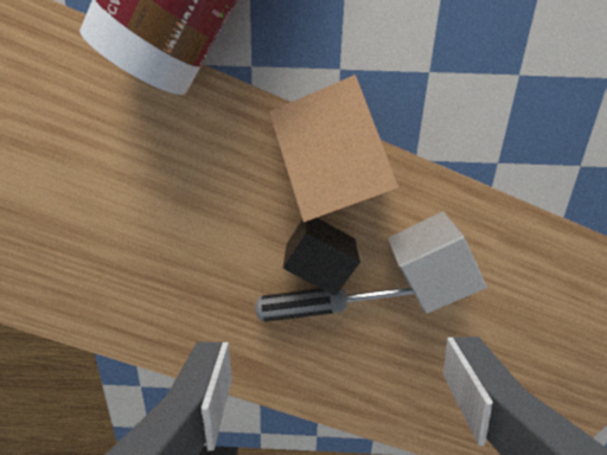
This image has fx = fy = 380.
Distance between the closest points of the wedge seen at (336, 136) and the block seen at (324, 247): 1 cm
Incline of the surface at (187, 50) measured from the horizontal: 58 degrees
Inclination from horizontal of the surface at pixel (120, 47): 2 degrees
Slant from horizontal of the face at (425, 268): 0 degrees
